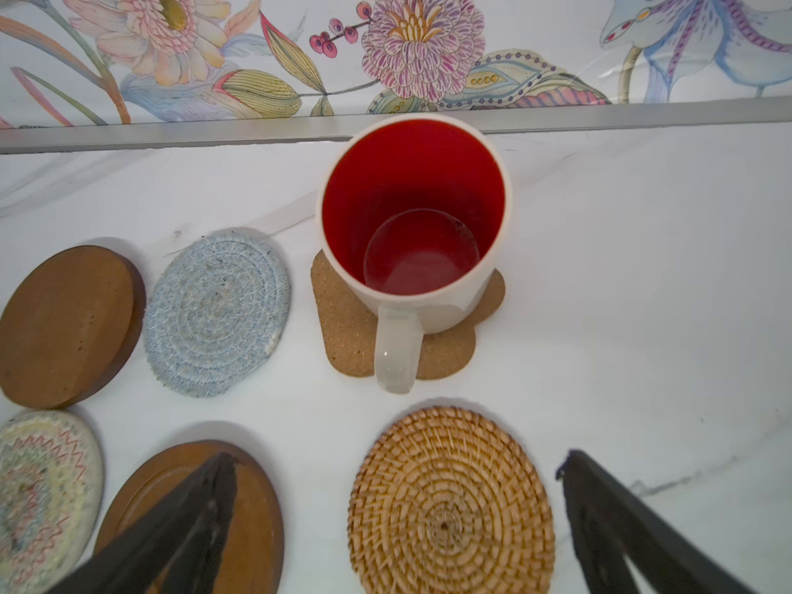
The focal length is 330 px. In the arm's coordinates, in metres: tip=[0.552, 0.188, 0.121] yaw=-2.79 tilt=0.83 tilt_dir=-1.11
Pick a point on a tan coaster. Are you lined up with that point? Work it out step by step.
Tan coaster: at (448, 508)
Spot straight below the gripper: (419, 449)
Gap right in the image: about 0.015 m
Gap up in the image: about -0.026 m
Image right, in the arm's axes = (cos(yaw), sin(yaw)) = (cos(-2.79), sin(-2.79)) = (-0.939, -0.344)
Image up, in the arm's axes = (-sin(yaw), cos(yaw)) = (0.344, -0.939)
Move = gap right * image right + gap up * image up = 0.015 * (-0.939, -0.344) + (-0.026) * (0.344, -0.939) = (-0.023, 0.019) m
New position = tip + move = (0.552, 0.188) + (-0.023, 0.019) = (0.529, 0.207) m
Distance to move = sqrt((-0.023)^2 + 0.019^2) = 0.030 m
Lined up (within 0.02 m)? 0.030 >= 0.02, so no
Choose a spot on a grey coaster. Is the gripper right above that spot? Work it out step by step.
Grey coaster: at (217, 308)
Spot straight below the gripper: (419, 449)
Gap right in the image: about -0.134 m
Gap up in the image: about 0.079 m
Image right, in the arm's axes = (cos(yaw), sin(yaw)) = (cos(-2.79), sin(-2.79)) = (-0.939, -0.344)
Image up, in the arm's axes = (-sin(yaw), cos(yaw)) = (0.344, -0.939)
Move = gap right * image right + gap up * image up = -0.134 * (-0.939, -0.344) + 0.079 * (0.344, -0.939) = (0.153, -0.028) m
New position = tip + move = (0.552, 0.188) + (0.153, -0.028) = (0.705, 0.160) m
Distance to move = sqrt(0.153^2 + (-0.028)^2) = 0.156 m
Lined up (within 0.02 m)? 0.156 >= 0.02, so no
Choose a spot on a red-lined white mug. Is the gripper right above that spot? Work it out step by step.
Red-lined white mug: at (412, 211)
Spot straight below the gripper: (419, 449)
Gap right in the image: about 0.000 m
Gap up in the image: about 0.132 m
Image right, in the arm's axes = (cos(yaw), sin(yaw)) = (cos(-2.79), sin(-2.79)) = (-0.939, -0.344)
Image up, in the arm's axes = (-sin(yaw), cos(yaw)) = (0.344, -0.939)
Move = gap right * image right + gap up * image up = 0.000 * (-0.939, -0.344) + 0.132 * (0.344, -0.939) = (0.045, -0.124) m
New position = tip + move = (0.552, 0.188) + (0.045, -0.124) = (0.597, 0.064) m
Distance to move = sqrt(0.045^2 + (-0.124)^2) = 0.132 m
Lined up (within 0.02 m)? 0.132 >= 0.02, so no
